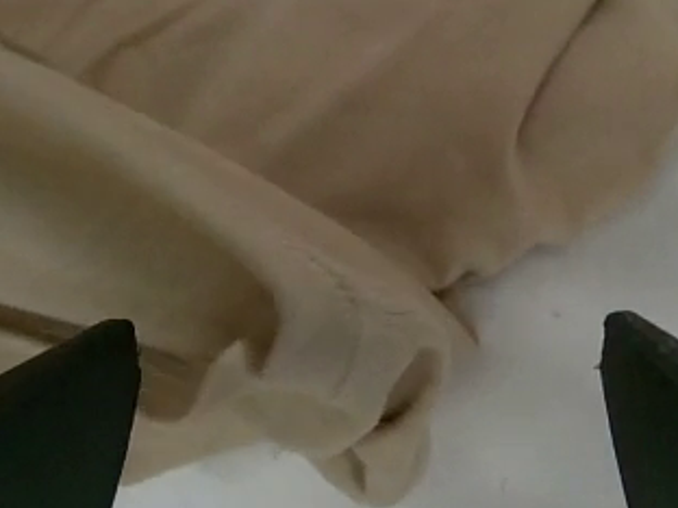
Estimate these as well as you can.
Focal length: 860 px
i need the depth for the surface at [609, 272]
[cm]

25.7 centimeters.

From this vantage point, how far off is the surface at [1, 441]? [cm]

10.2 centimeters.

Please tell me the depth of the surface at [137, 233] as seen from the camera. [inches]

7.2 inches.

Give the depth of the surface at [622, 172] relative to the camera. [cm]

25.5 centimeters.

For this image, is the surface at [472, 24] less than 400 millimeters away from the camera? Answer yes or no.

Yes.

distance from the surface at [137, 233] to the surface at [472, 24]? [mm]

138 millimeters.

